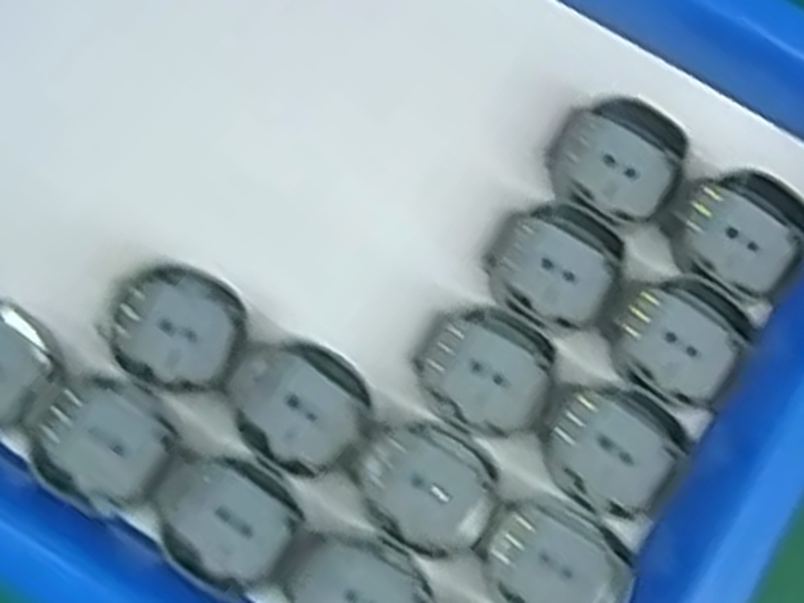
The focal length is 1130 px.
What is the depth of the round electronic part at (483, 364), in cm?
22.8
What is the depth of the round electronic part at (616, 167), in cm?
23.8
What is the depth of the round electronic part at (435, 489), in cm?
22.3
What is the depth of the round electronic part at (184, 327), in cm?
22.6
